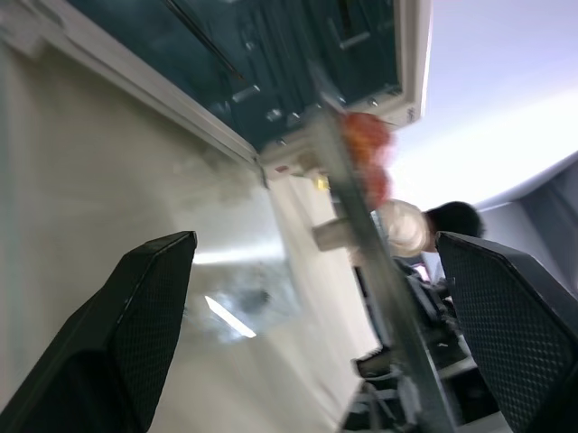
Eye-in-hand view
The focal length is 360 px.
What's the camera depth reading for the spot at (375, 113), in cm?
The camera sees the spot at (375, 113) at a depth of 33.2 cm.
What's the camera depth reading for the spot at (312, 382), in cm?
The camera sees the spot at (312, 382) at a depth of 34.2 cm.
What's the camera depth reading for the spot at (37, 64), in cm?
The camera sees the spot at (37, 64) at a depth of 16.3 cm.
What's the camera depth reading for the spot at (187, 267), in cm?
The camera sees the spot at (187, 267) at a depth of 9.4 cm.
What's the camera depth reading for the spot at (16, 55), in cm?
The camera sees the spot at (16, 55) at a depth of 15.5 cm.
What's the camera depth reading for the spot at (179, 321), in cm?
The camera sees the spot at (179, 321) at a depth of 8.7 cm.
